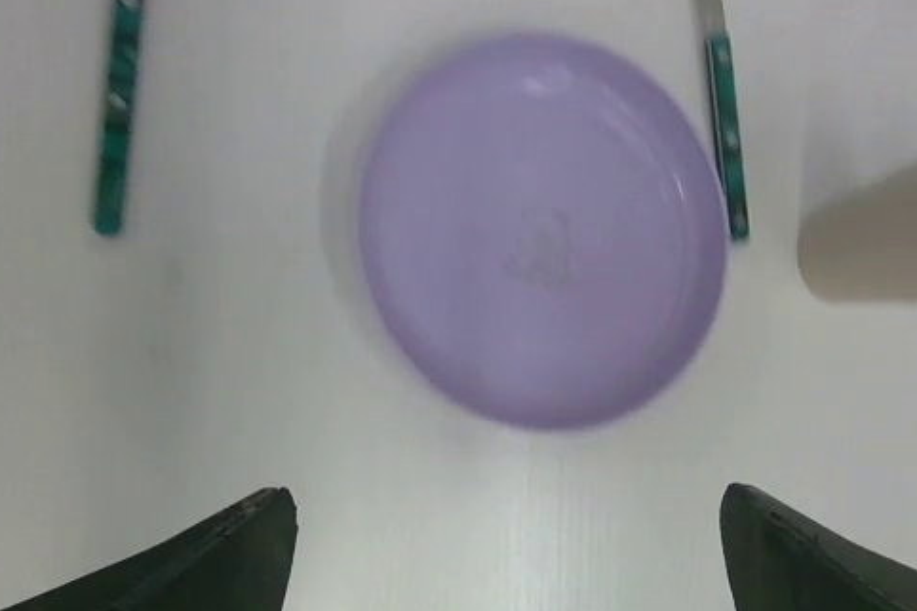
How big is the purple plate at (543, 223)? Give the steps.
Physical size ≈ 20.9 cm
Edges: (438, 65), (645, 400)
Apparent size = √((645 − 438)² + (400 − 65)²) = 394 px
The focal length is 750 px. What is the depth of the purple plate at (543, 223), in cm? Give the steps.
Depth = focal length × physical size / apparent size = 750 × 20.9 / 394 = 39.8 cm
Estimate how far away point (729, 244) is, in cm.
43.2
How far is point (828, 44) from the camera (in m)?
0.460
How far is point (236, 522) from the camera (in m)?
0.120
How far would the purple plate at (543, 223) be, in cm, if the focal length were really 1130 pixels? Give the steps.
Depth = focal length × physical size / apparent size = 1130 × 20.9 / 394 = 59.9 cm
